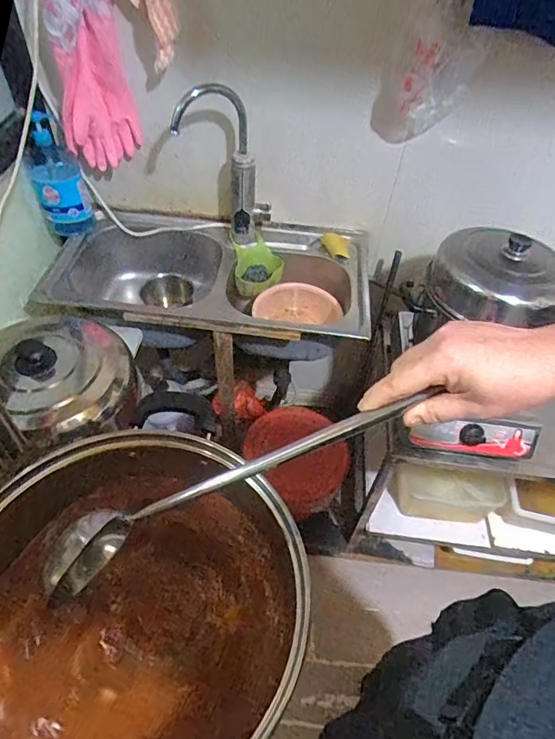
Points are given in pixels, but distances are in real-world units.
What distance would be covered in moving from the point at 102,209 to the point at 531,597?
5.485 feet

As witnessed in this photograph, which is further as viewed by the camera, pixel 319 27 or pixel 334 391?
pixel 334 391

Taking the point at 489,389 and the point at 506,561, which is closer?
the point at 489,389

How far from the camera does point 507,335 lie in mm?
376

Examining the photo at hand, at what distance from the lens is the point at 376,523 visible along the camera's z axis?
1.42 m

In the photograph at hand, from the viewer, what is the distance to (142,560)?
61.4cm

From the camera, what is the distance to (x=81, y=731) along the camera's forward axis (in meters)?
0.49

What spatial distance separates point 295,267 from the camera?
1228 millimetres

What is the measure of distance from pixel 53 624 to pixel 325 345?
2.537 feet

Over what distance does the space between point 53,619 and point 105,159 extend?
953mm

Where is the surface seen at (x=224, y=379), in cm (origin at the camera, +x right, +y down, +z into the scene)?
(-12.9, 2.4, 116.2)

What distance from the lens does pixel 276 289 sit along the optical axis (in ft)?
4.02

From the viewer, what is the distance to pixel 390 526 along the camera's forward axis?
1.42 metres

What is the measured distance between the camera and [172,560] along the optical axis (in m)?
0.62

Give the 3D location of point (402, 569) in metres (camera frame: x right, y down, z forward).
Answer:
(0.389, 0.623, 1.488)

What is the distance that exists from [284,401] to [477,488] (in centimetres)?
74.3

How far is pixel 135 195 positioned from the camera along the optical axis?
1213 millimetres

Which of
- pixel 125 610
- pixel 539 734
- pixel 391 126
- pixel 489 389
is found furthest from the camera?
pixel 391 126

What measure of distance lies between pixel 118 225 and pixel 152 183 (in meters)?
0.14

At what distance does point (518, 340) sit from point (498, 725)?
0.27 metres

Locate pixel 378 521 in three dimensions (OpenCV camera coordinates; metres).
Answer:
(0.299, 0.452, 1.422)

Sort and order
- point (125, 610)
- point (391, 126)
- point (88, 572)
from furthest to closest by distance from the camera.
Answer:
point (391, 126) → point (125, 610) → point (88, 572)
